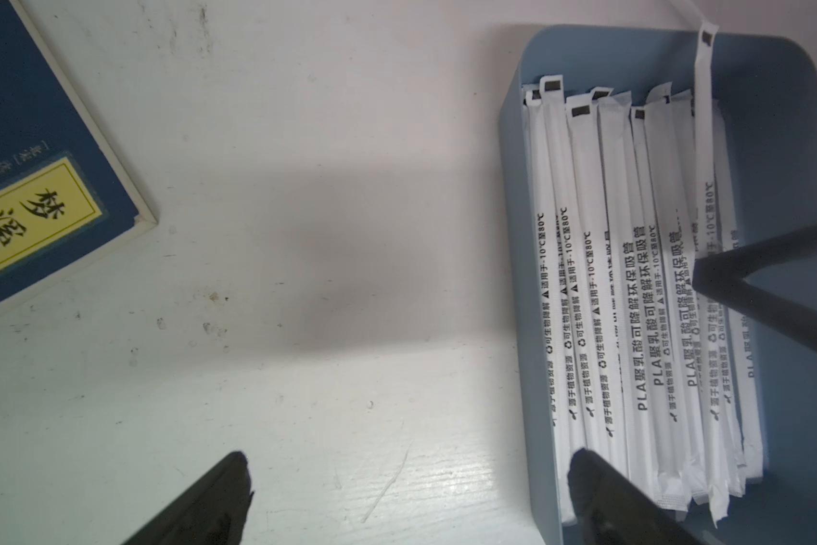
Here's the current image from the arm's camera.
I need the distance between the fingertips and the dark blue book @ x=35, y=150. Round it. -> around 9 inches
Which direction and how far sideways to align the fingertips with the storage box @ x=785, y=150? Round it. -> 9 inches right
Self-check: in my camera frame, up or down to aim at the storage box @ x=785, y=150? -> up
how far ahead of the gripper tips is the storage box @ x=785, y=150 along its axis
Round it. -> around 6 inches
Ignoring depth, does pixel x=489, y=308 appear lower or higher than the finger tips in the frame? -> higher
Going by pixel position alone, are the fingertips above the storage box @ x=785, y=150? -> no
